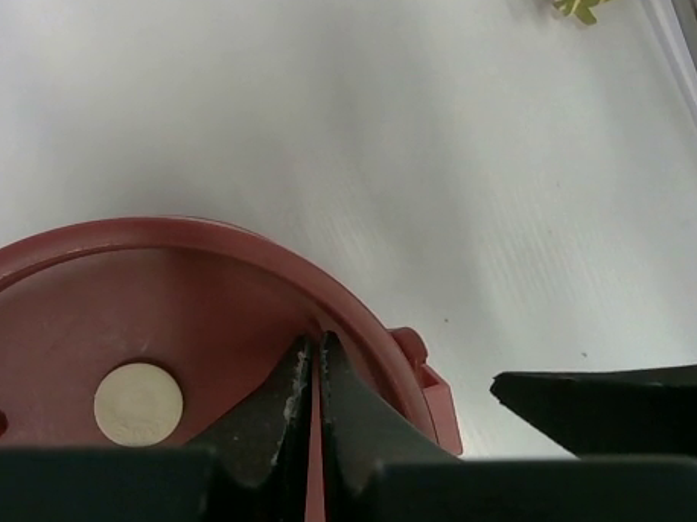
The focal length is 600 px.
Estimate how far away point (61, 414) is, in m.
0.143
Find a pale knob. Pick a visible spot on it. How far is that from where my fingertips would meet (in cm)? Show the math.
Where the fingertips would meet: pixel (309, 346), depth ≈ 14.9 cm
Pale knob: pixel (139, 405), depth ≈ 14.4 cm
Ahead = object depth − fingertip depth = 14.4 − 14.9 = -0.5 cm
Right of the fingertips ≈ -4.1 cm
Down from the fingertips ≈ 1.4 cm
Total distance = √(ahead² + right² + down²) = √((-0.5)² + (-4.1)² + 1.4²) = 4.4 cm
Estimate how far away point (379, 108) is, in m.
0.305
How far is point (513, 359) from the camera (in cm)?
33.1
